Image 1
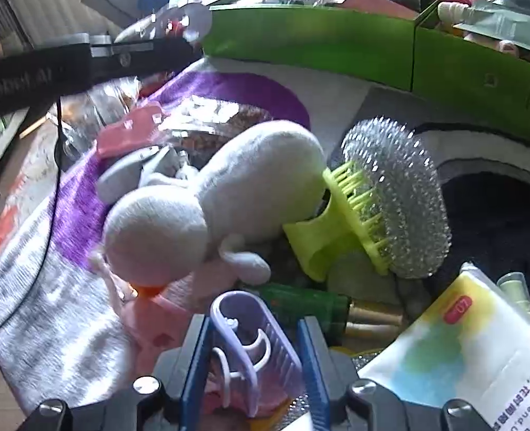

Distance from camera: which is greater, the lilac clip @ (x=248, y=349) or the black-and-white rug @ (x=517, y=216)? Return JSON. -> {"estimate": "black-and-white rug"}
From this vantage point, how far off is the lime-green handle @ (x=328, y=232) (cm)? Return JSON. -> {"estimate_cm": 13.7}
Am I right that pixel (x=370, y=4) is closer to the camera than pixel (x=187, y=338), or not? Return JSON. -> {"estimate": false}
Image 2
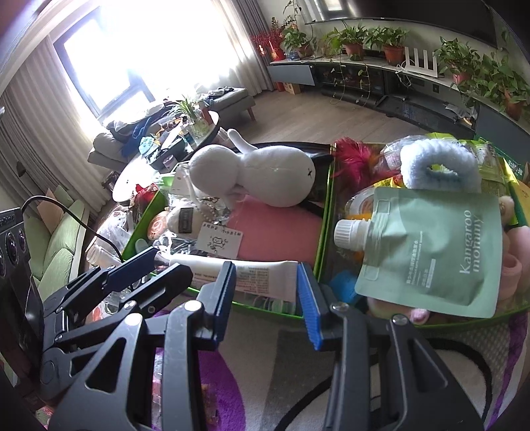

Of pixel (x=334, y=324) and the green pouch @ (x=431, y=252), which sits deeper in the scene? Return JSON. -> {"estimate": "green pouch @ (x=431, y=252)"}
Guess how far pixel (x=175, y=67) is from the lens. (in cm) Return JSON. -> {"estimate_cm": 166.6}
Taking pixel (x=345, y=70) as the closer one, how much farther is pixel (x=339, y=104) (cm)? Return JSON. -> {"estimate_cm": 29.3}
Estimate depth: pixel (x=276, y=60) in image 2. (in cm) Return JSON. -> {"estimate_cm": 173.3}
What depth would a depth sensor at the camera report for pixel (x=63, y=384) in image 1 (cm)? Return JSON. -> {"estimate_cm": 14.2}
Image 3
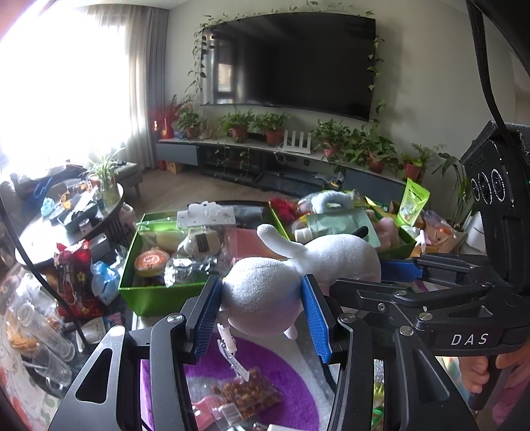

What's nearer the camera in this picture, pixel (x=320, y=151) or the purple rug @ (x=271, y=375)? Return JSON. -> {"estimate": "purple rug @ (x=271, y=375)"}
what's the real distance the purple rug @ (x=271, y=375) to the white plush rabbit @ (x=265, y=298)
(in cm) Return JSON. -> {"estimate_cm": 18.6}
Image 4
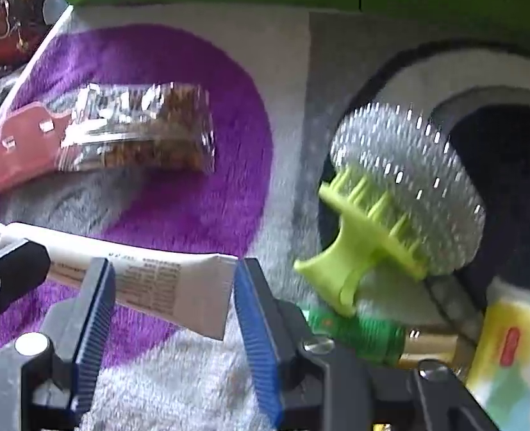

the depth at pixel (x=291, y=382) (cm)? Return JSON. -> {"estimate_cm": 7.6}
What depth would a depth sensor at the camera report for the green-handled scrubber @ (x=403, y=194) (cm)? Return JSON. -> {"estimate_cm": 13.2}
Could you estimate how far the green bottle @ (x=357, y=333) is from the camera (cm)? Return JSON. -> {"estimate_cm": 16.0}
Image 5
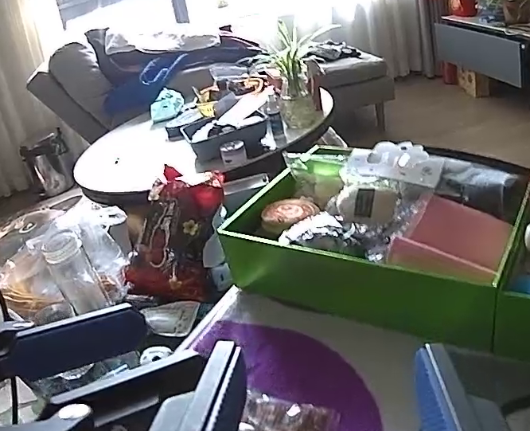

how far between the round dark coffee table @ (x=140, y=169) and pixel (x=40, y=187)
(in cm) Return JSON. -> {"estimate_cm": 146.9}
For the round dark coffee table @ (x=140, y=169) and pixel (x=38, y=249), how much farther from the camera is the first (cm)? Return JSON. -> {"estimate_cm": 32.0}
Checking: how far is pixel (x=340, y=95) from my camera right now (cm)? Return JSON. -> {"estimate_cm": 195.2}
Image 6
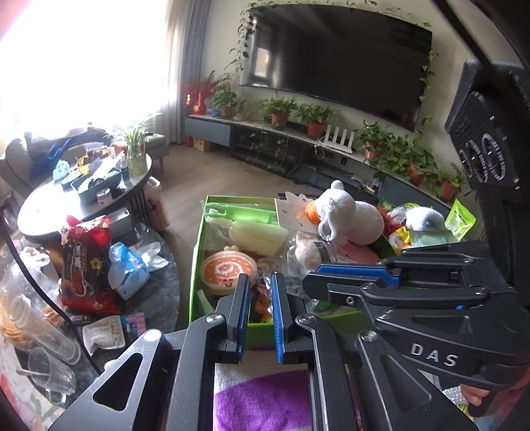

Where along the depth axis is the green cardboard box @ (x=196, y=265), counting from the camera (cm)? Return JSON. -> {"estimate_cm": 19.2}
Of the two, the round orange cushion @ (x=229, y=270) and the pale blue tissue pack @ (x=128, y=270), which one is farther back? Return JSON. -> {"estimate": "pale blue tissue pack"}
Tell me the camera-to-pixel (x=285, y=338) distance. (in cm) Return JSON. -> {"estimate_cm": 7.1}
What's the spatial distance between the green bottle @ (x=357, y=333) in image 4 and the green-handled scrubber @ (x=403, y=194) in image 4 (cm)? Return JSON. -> {"estimate_cm": 6.4}
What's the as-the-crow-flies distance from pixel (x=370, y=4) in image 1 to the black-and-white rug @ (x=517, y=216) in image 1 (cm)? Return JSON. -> {"estimate_cm": 26.0}
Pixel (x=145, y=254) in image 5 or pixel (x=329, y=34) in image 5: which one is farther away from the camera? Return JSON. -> {"estimate": "pixel (x=329, y=34) in image 5"}
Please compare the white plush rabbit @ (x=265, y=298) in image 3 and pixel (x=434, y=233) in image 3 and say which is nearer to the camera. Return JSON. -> {"estimate": "white plush rabbit @ (x=265, y=298) in image 3"}
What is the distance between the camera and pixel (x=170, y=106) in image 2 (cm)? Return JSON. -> {"estimate_cm": 122.7}
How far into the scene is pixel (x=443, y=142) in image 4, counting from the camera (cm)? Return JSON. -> {"estimate_cm": 13.0}
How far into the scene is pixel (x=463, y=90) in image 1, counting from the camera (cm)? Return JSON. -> {"estimate_cm": 22.4}
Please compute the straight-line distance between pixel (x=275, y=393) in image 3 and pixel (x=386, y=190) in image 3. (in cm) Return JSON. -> {"estimate_cm": 145.5}
